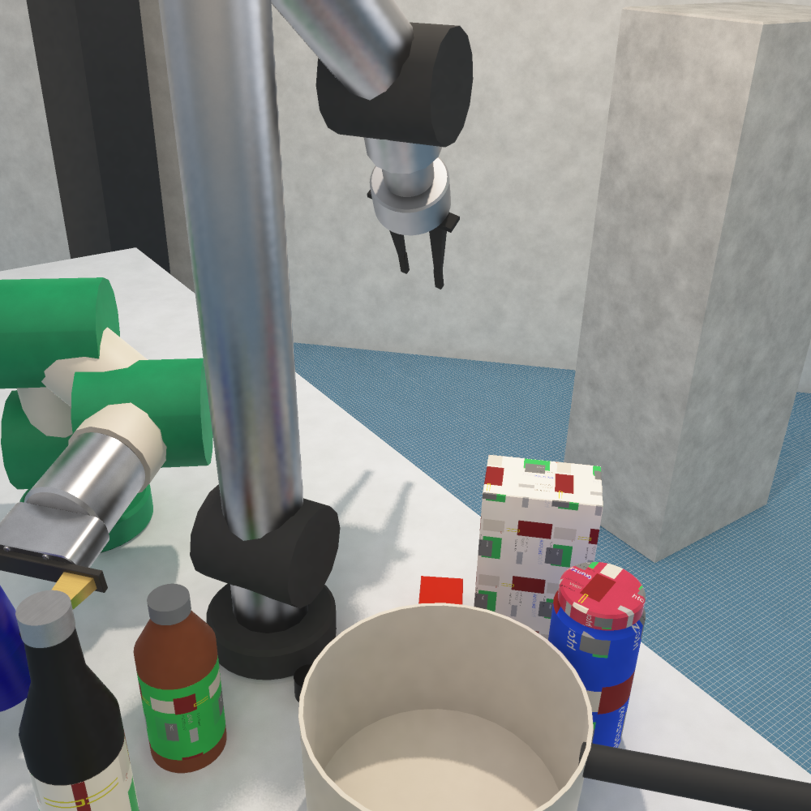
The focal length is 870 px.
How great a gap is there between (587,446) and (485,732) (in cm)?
149.1

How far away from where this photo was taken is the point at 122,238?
8.745ft

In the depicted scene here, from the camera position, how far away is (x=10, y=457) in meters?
0.857

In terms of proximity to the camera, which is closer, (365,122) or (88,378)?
(365,122)

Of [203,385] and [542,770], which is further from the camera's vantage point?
[203,385]

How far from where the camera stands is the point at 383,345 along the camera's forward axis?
3.045 metres

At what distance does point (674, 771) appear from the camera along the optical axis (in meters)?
0.543

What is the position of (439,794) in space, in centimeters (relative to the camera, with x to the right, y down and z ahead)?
(2.6, 29.5, 66.3)

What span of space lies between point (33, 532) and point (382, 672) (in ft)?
0.974

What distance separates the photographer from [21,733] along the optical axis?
534mm

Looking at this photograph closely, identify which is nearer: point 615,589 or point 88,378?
point 615,589

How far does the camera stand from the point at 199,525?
734mm

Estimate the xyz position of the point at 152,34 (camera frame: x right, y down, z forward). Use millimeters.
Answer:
(-778, -1139, 2683)

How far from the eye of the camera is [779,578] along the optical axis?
2.025m

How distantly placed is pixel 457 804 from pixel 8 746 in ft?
1.180

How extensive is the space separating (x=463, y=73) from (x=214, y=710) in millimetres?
533

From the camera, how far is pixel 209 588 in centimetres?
86.7
